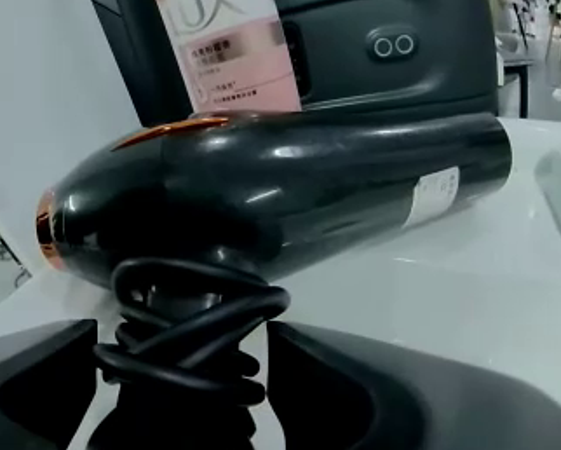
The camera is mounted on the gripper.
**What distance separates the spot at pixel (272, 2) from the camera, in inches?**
Its depth is about 4.5 inches.

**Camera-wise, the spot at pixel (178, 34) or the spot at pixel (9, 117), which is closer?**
Pretty sure it's the spot at pixel (178, 34).

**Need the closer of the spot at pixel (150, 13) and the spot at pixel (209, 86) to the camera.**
The spot at pixel (209, 86) is nearer.

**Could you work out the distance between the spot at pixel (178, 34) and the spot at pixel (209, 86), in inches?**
They're about 1.4 inches apart.

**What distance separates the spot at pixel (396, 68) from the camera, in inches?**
Estimated at 11.3 inches.

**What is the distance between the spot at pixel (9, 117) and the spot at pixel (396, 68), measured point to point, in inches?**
That's roughly 17.4 inches.

